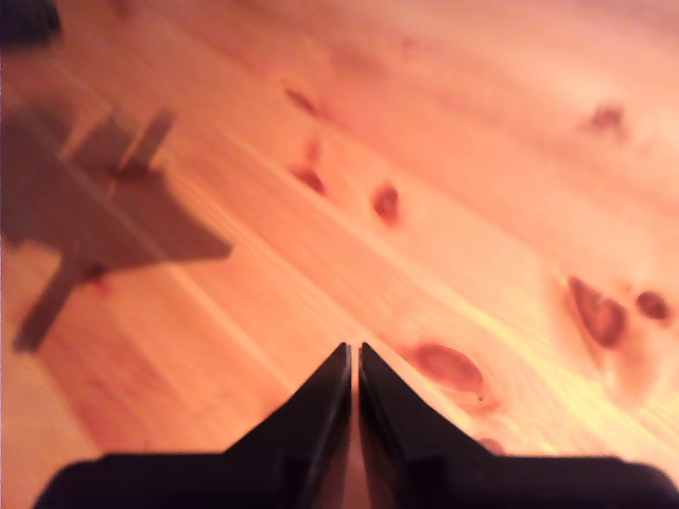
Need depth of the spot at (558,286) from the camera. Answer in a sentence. That's 0.256 metres.
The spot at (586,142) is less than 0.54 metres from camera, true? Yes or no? yes
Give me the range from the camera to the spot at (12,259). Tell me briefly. 0.333 metres.
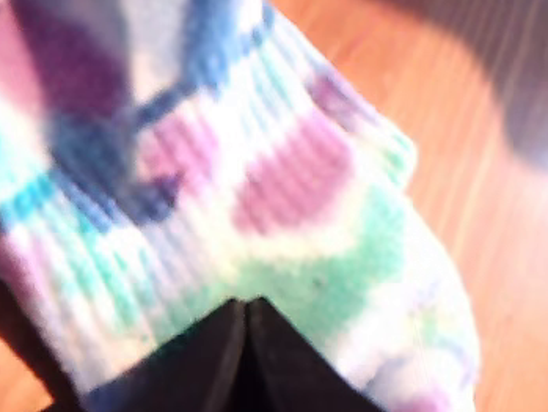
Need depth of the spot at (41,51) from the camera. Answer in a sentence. That's 0.117 metres.
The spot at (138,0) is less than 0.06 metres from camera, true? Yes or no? no
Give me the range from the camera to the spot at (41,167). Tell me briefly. 0.114 metres.
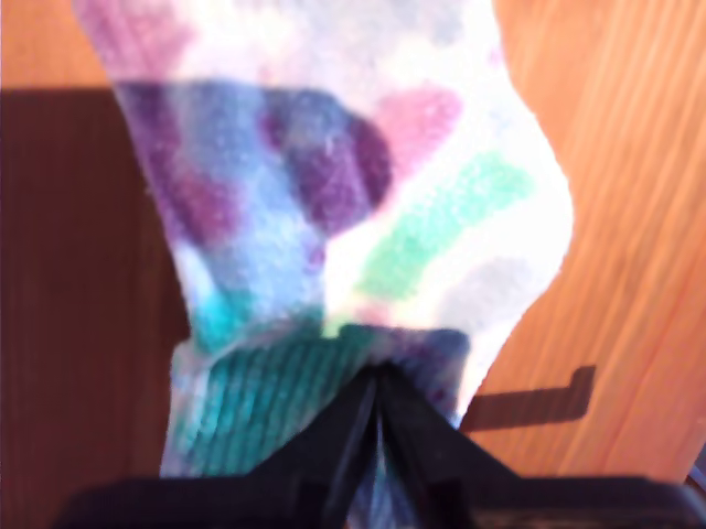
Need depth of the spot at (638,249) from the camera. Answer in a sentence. That's 0.134 metres.
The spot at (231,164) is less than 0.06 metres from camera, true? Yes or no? no
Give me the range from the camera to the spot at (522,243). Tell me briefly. 0.121 metres.
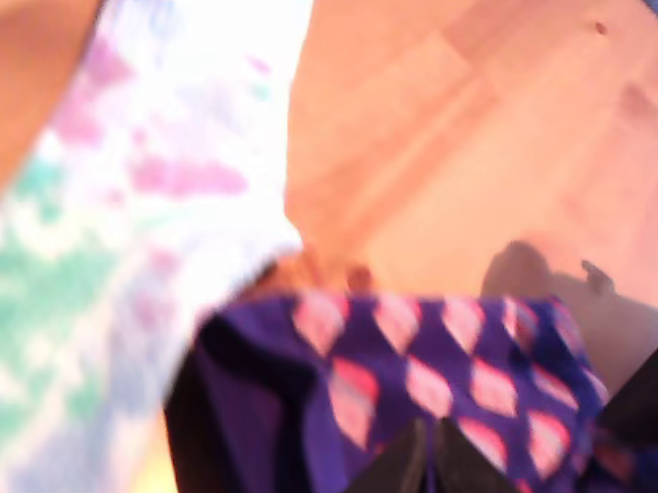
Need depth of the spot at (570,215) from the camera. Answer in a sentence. That's 0.337 metres.
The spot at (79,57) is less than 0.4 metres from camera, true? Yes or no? yes
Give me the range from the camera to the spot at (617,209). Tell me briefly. 0.357 metres.
